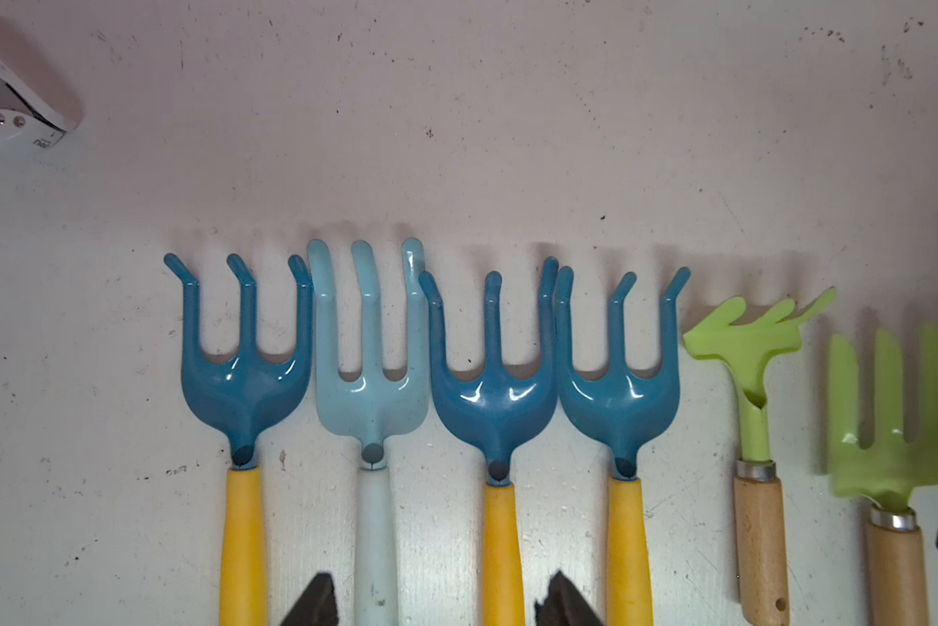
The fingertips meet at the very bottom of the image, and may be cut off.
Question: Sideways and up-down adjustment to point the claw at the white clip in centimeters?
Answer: left 21.7 cm, then up 7.4 cm

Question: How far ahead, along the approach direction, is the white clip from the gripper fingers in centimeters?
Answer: 18.9 cm

